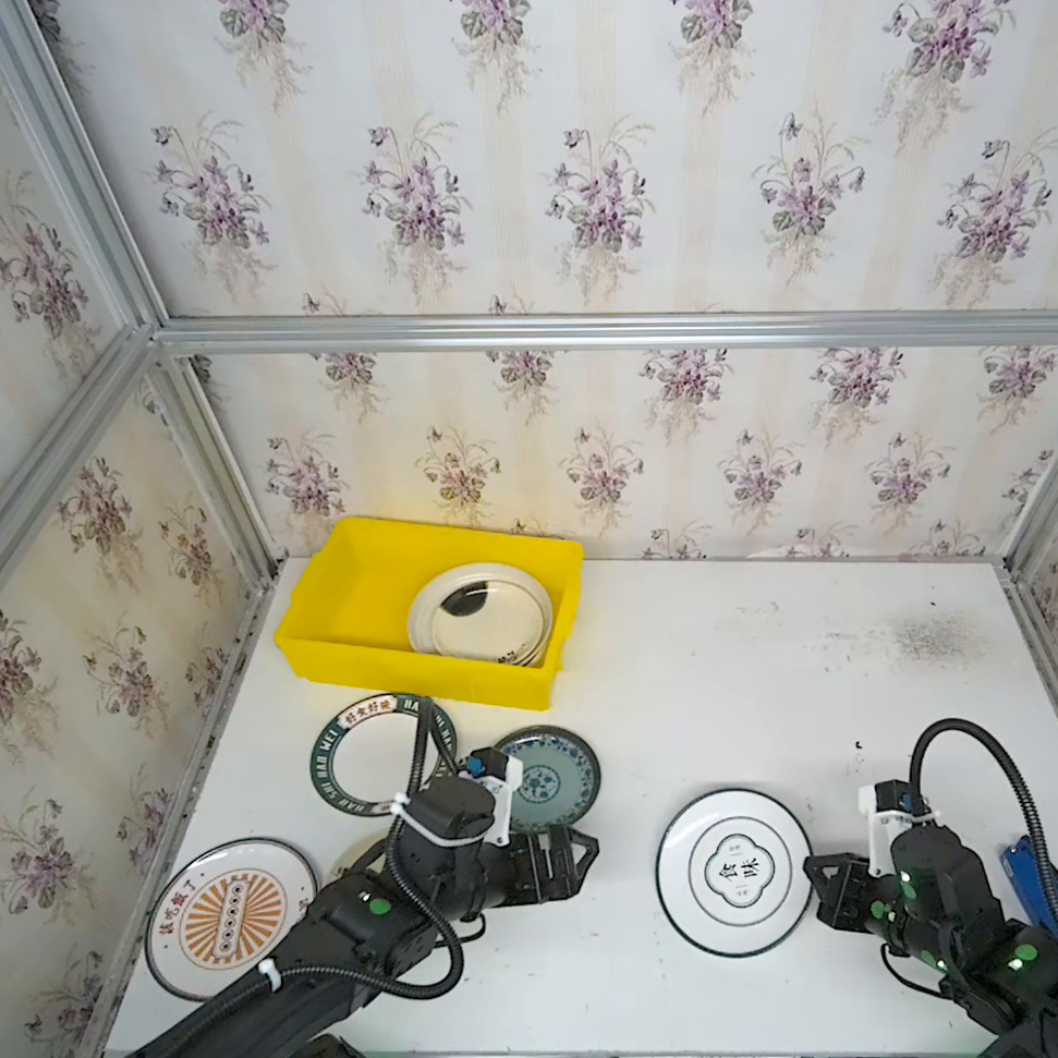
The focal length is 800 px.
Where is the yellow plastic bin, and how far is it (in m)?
(455, 613), 1.109 m
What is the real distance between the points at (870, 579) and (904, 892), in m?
0.68
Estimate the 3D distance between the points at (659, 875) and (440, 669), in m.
0.40
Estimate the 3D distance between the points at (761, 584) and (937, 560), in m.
0.30
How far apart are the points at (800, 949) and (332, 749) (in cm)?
61.0
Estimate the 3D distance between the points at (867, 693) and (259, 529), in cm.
92.7
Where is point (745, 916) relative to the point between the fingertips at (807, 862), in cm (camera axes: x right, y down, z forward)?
-6.4, 6.1, 1.1
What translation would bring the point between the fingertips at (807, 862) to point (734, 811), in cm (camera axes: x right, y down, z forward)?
-6.8, -4.0, 6.5
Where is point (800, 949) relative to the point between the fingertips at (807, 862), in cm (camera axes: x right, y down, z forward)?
-0.3, 10.1, 2.1
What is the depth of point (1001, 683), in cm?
110.4
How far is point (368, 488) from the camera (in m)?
1.20
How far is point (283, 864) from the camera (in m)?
0.90
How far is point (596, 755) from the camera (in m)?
1.00
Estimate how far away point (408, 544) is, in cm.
118.3
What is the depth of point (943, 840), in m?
0.66
